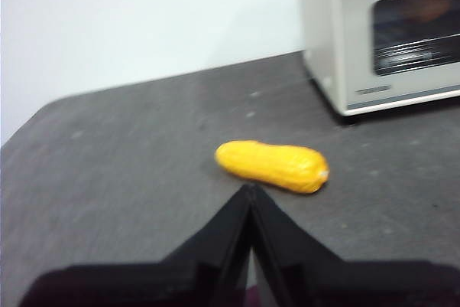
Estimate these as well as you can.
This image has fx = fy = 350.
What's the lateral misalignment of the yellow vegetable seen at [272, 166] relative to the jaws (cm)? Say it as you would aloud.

right: two centimetres

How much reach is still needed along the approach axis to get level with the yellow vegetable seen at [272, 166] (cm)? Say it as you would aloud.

twenty-one centimetres

